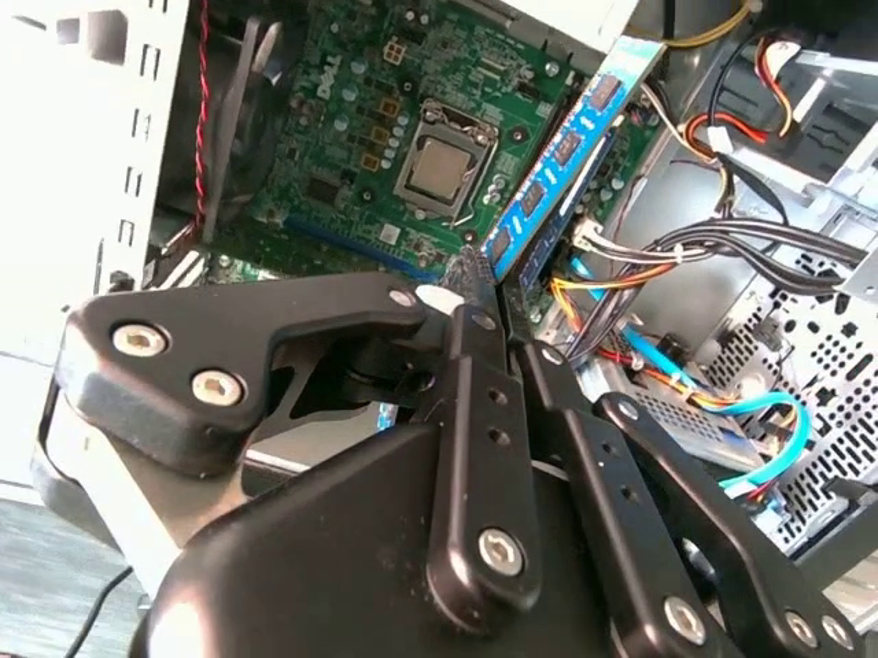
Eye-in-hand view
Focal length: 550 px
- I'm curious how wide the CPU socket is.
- ~1.9 inches
